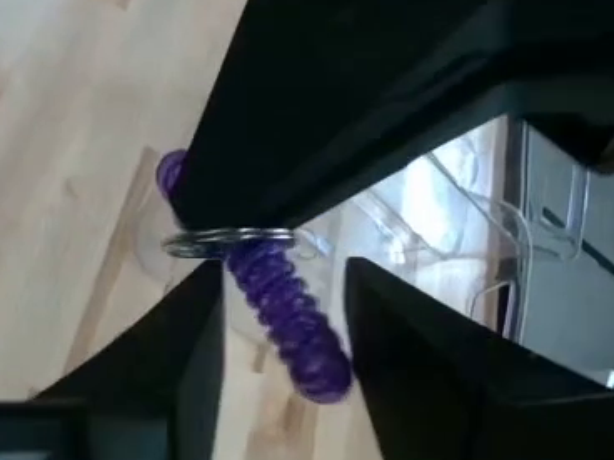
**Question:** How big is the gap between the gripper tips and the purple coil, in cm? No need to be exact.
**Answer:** about 2 cm

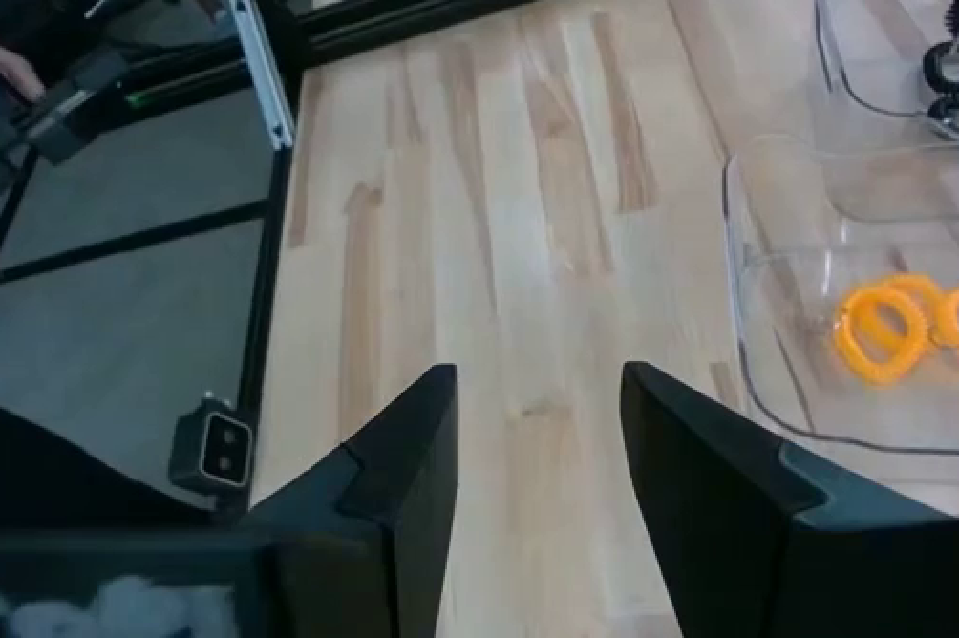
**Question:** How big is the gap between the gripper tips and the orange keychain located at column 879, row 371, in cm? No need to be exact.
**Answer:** about 32 cm

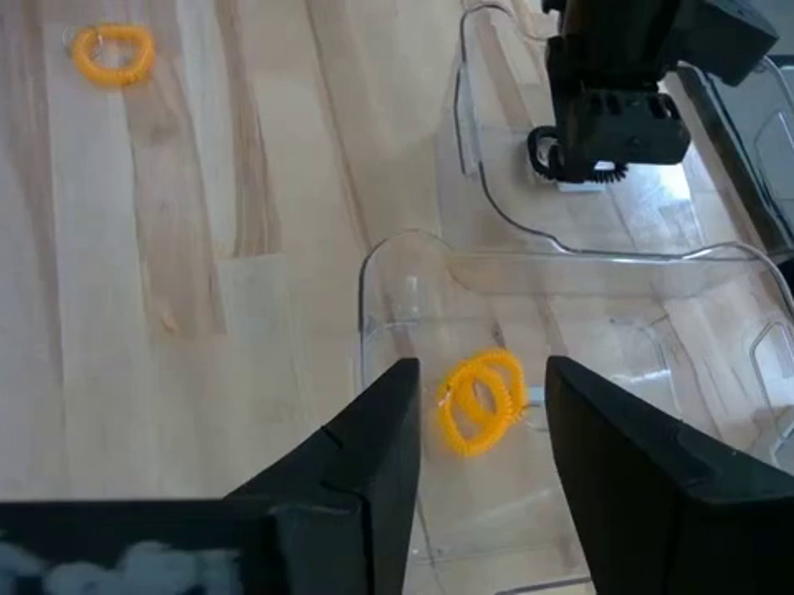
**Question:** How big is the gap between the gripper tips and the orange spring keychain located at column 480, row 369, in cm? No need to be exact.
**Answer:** about 23 cm

